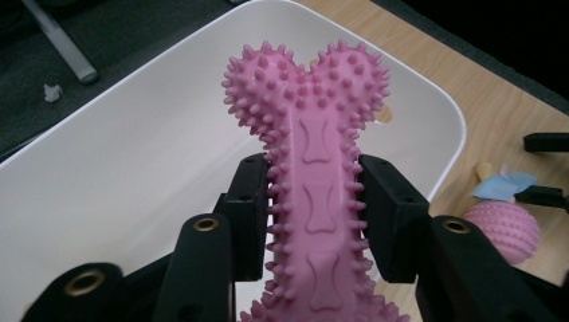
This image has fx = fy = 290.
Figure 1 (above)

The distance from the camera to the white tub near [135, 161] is 8.9 inches.
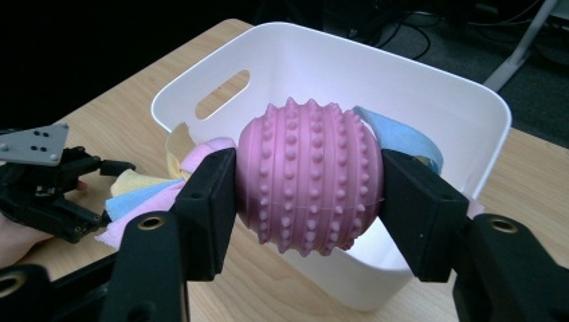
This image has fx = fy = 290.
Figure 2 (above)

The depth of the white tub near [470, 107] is 9.5 inches.
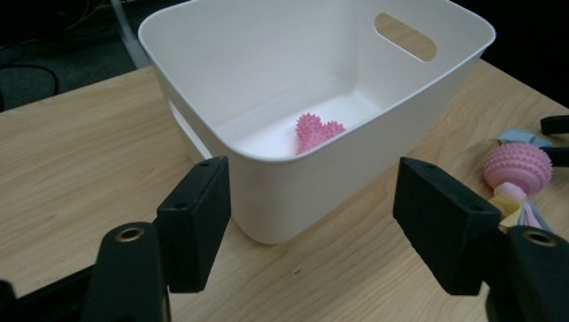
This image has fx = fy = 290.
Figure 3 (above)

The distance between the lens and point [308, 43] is 13.9 inches.
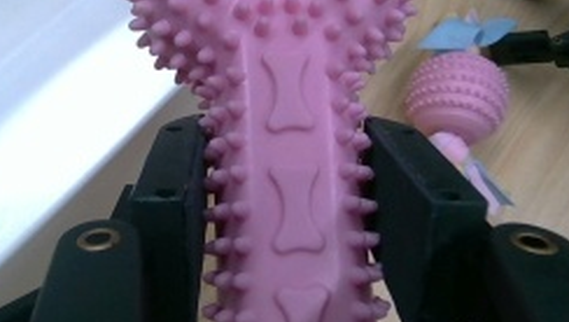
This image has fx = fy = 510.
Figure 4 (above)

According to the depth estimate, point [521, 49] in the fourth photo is 13.0 inches from the camera.
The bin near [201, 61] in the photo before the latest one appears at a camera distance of 11.0 inches.
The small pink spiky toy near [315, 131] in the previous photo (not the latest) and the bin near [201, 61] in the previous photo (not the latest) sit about 5.3 inches from each other.
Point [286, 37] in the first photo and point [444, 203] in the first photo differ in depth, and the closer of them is point [286, 37] in the first photo.
